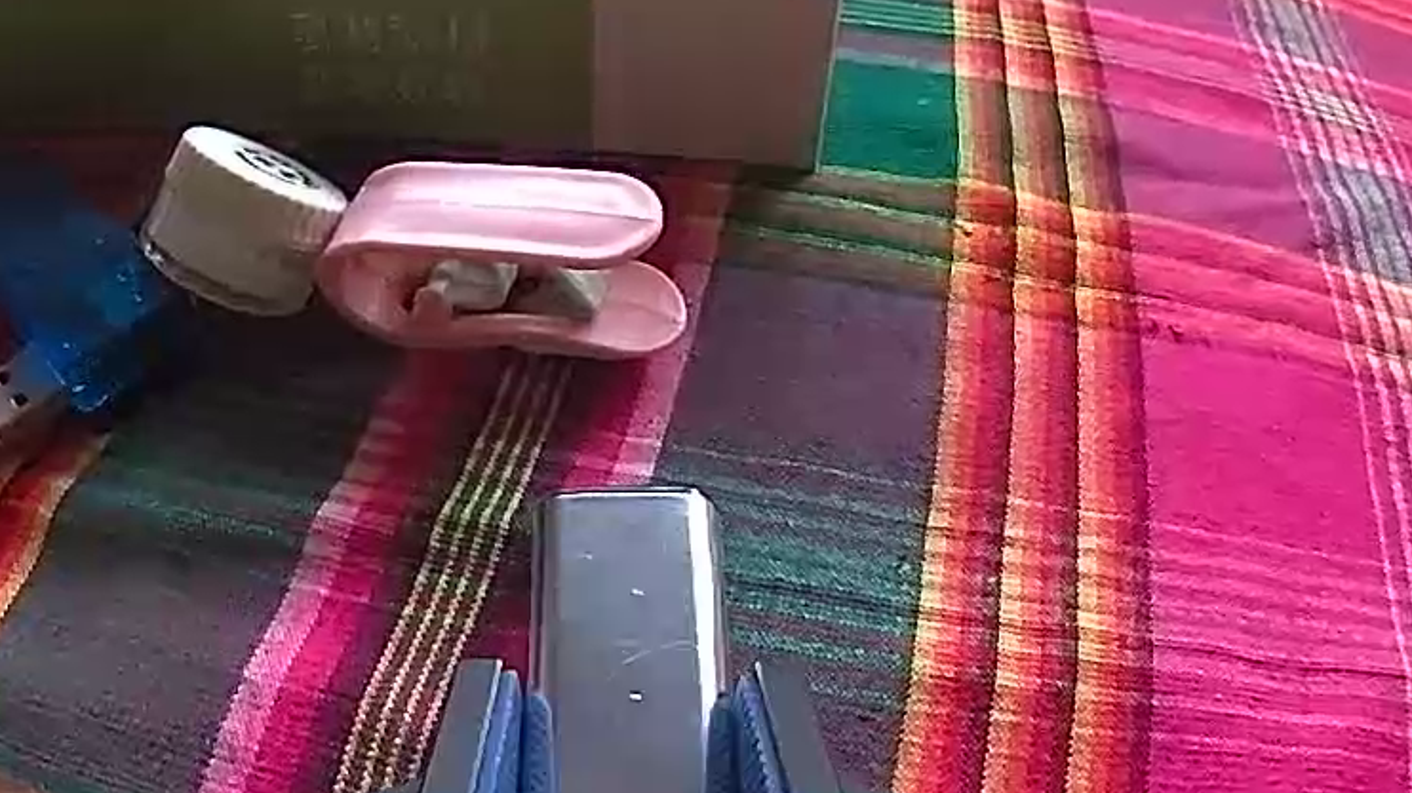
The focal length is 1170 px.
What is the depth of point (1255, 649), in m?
0.133
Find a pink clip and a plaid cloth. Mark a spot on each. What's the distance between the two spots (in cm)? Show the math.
Pink clip: at (427, 215), depth ≈ 15.5 cm
Plaid cloth: at (1251, 438), depth ≈ 15.5 cm
Offset across the image ≈ 12.3 cm
Depth offset = 15.5 - 15.5 = 0.0 cm
Distance = √(offset across the image² + depth offset²) = √(12.3² + 0.0²) = 12.3 cm
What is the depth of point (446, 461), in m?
0.155
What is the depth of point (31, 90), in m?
0.196
